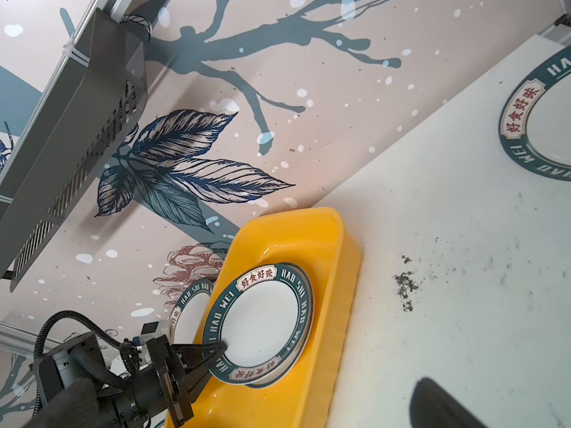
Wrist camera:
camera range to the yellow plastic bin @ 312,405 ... 33.8 cm
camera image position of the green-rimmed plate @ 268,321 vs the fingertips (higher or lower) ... higher
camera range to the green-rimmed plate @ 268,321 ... 49.2 cm
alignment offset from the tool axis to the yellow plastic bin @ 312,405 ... 6.5 cm to the right; 23.5 cm down
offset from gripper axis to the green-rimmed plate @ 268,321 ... 2.7 cm to the right; 27.5 cm down
